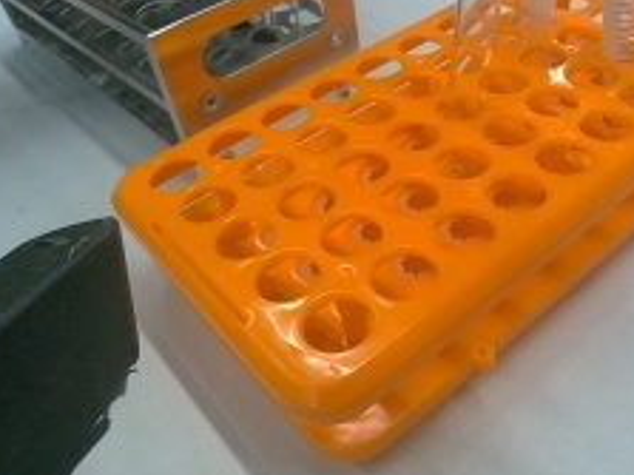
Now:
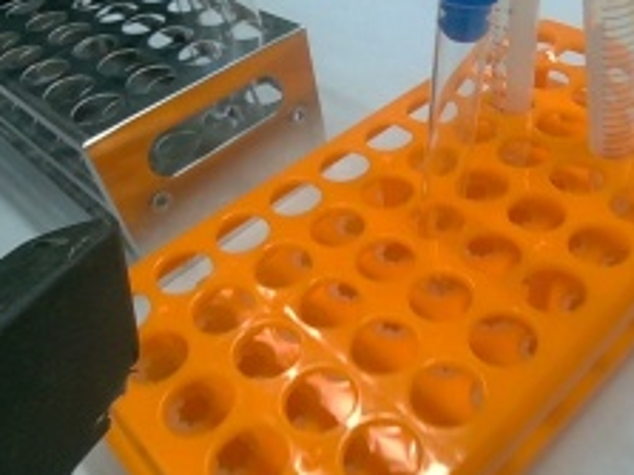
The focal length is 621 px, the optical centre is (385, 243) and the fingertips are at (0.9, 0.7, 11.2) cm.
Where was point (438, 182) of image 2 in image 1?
[464, 79]
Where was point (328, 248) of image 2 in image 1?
[362, 127]
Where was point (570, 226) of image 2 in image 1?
[581, 110]
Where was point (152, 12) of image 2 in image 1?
out of view
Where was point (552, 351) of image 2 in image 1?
[556, 205]
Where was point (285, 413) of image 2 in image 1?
[319, 243]
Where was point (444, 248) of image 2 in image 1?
[467, 127]
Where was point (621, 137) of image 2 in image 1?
[633, 45]
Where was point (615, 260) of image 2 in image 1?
[620, 135]
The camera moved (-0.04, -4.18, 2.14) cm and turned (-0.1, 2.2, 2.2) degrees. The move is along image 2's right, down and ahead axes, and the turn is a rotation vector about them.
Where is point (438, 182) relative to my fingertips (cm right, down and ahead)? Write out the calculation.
In image 1: (464, 79)
Lens distortion: small
Without the rotation = (464, 79) rotated by (0.1, -2.2, -2.2) degrees = (434, 76)
Disparity in y = 76 - 182 = -106 px
Pixels from centre = 76 - 243 = -167 px
Depth = (focal length * move down - pixels from centre * move ahead) / disparity = (621 * (-4.18) - (-167) * 2.14) / (-106) = (-2595.78 - (-357.38)) / (-106) = -2238.4 / (-106) = 21.1 cm
Right of the camera = (x - centre x) * depth / focal length = (438 - 385) * 21.1 / 621 = 1.8 cm
Down from the camera = (y - centre y) * depth / focal length = (182 - 243) * 21.1 / 621 = -2.1 cm
From the fingertips = (right, down, depth) - fingertips = (1.8, -2.1, 21.1) - (0.9, 0.7, 11.2) = (0.9, -2.8, 9.9) cm
Between the fingers? no
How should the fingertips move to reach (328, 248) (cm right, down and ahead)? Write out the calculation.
In image 1: (362, 127)
Lens distortion: small
Without the rotation = (362, 127) rotated by (0.1, -2.2, -2.2) degrees = (334, 127)
Disparity in y = 127 - 248 = -121 px
Pixels from centre = 127 - 243 = -116 px
Depth = (focal length * move down - pixels from centre * move ahead) / disparity = (621 * (-4.18) - (-116) * 2.14) / (-121) = (-2595.78 - (-248.24)) / (-121) = -2347.54 / (-121) = 19.4 cm
Right of the camera = (x - centre x) * depth / focal length = (328 - 385) * 19.4 / 621 = -1.8 cm
Down from the camera = (y - centre y) * depth / focal length = (248 - 243) * 19.4 / 621 = 0.2 cm
From the fingertips = (right, down, depth) - fingertips = (-1.8, 0.2, 19.4) - (0.9, 0.7, 11.2) = (-2.7, -0.5, 8.2) cm
Between the fingers? no
